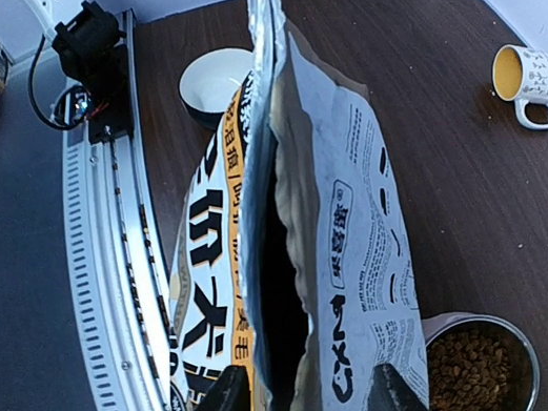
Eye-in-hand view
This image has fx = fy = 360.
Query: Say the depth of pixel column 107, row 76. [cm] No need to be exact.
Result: 45 cm
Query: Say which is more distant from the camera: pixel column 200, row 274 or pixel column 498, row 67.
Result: Pixel column 498, row 67
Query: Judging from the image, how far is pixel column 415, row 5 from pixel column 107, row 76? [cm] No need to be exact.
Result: 55 cm
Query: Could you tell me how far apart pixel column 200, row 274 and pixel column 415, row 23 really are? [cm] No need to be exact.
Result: 58 cm
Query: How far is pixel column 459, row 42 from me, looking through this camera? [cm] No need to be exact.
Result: 52 cm
